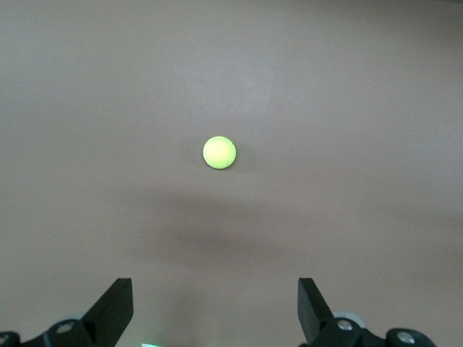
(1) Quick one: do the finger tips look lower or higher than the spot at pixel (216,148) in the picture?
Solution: Lower.
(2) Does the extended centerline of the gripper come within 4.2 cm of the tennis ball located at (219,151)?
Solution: No.
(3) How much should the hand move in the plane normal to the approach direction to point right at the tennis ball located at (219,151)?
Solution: 1.9 cm to the left, 7.7 cm up.
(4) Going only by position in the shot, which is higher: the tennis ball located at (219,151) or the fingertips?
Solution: The tennis ball located at (219,151).
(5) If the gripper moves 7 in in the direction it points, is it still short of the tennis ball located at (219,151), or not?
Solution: Yes.
